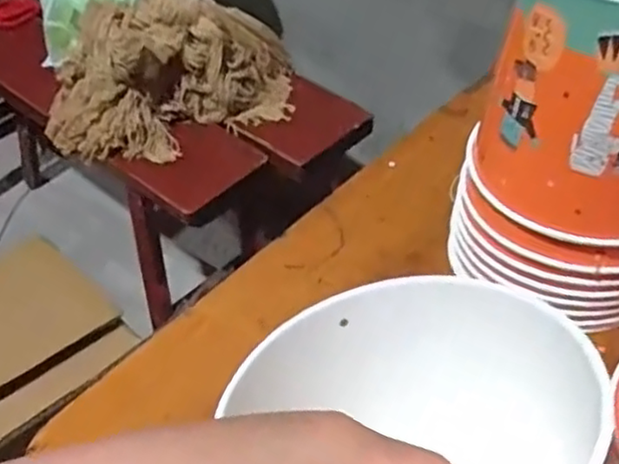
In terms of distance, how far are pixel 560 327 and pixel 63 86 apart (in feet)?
2.823

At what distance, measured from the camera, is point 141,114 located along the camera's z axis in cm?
95.1

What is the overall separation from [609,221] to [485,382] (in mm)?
174

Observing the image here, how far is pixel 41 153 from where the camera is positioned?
5.291 ft

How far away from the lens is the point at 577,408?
0.242 metres

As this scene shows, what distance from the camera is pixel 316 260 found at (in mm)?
533

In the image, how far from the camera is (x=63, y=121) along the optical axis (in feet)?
3.118

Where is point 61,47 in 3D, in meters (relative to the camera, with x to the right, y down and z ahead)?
(-0.387, -0.274, 1.089)

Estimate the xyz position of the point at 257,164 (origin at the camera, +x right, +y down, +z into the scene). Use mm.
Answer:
(-74, -87, 964)

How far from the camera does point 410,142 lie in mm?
622

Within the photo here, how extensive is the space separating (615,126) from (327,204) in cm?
25.4

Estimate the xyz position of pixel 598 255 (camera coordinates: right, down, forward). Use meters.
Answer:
(0.180, 0.018, 0.414)

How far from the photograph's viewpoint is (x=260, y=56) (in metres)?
1.020

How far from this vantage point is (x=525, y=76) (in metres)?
0.392

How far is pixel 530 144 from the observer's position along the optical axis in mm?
401

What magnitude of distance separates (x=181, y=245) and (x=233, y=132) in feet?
2.217
